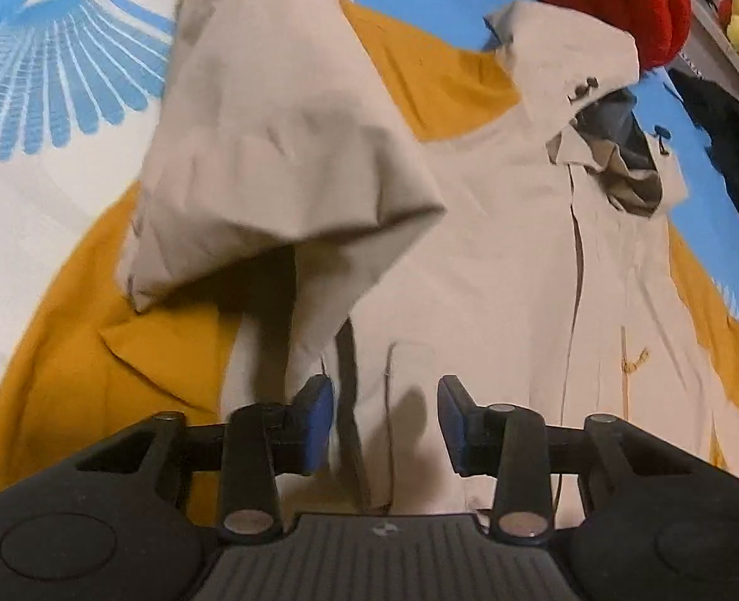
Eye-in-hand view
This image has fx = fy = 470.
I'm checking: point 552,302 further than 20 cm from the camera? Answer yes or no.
Yes.
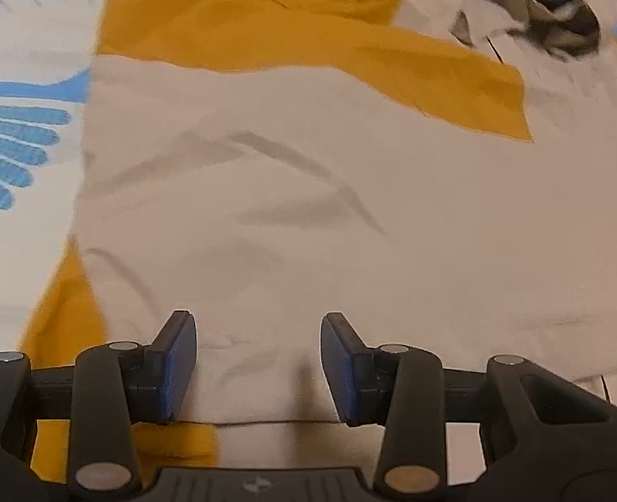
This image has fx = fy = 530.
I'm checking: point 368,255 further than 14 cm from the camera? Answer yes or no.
Yes.
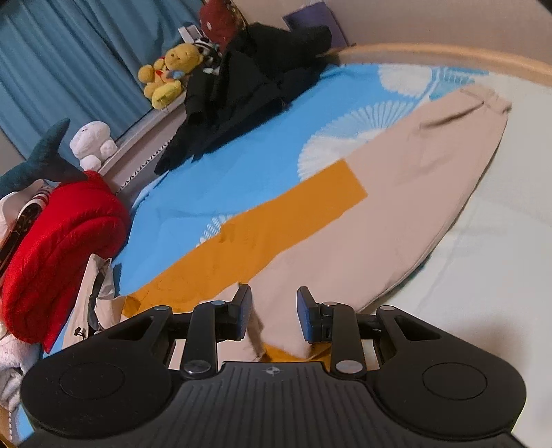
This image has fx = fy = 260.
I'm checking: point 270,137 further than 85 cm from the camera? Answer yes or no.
No.
